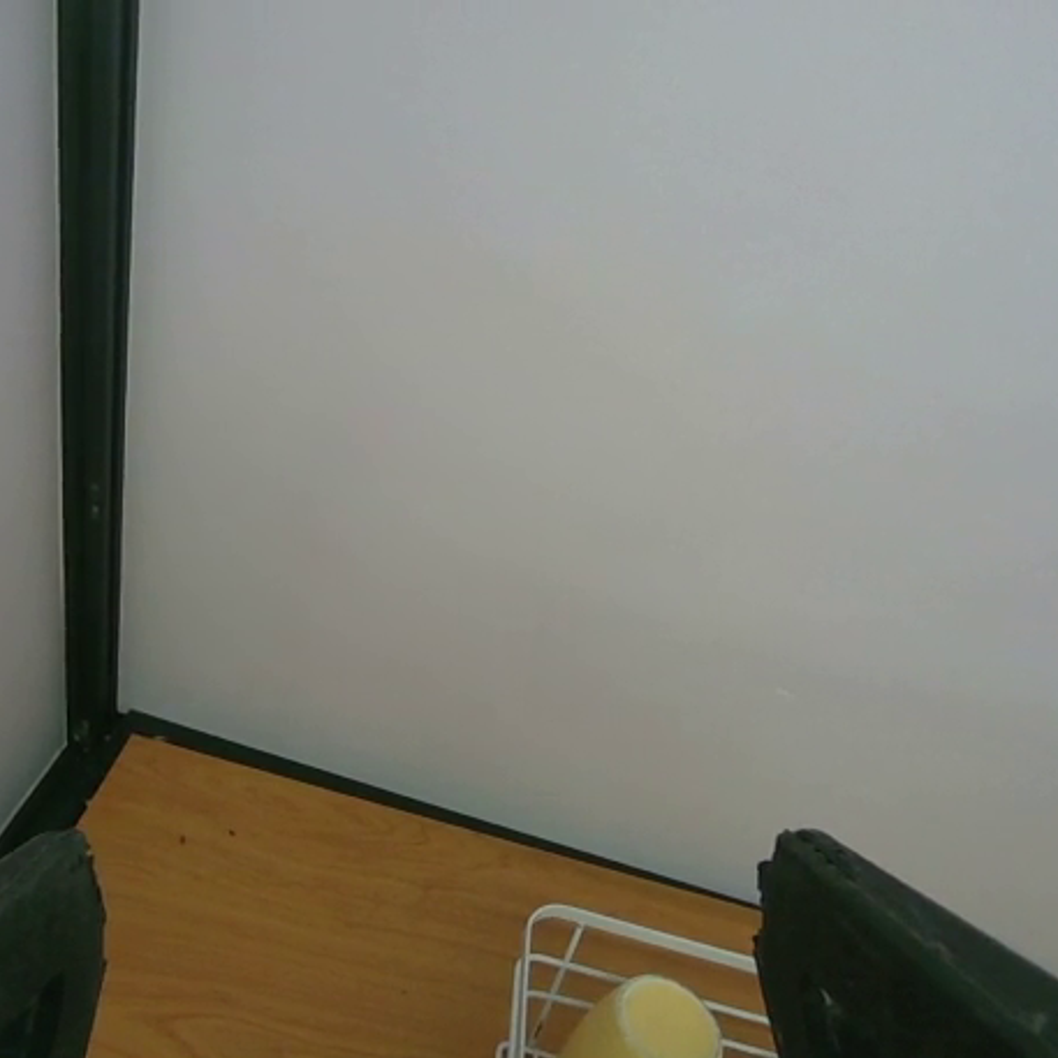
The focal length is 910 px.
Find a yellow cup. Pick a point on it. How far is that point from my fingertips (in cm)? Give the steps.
Where the fingertips would meet: pixel (426, 890), depth ≈ 9.5 cm
Yellow cup: pixel (649, 1031), depth ≈ 45.7 cm
Ahead = object depth - fingertip depth = 45.7 - 9.5 = 36.2 cm
Right of the fingertips ≈ 11.8 cm
Down from the fingertips ≈ 20.5 cm
Total distance = sqrt(ahead^2 + right^2 + down^2) = sqrt(36.2^2 + 11.8^2 + 20.5^2) = 43.2 cm
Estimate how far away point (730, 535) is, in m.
0.539
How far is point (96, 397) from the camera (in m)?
0.552
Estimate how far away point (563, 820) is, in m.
0.693
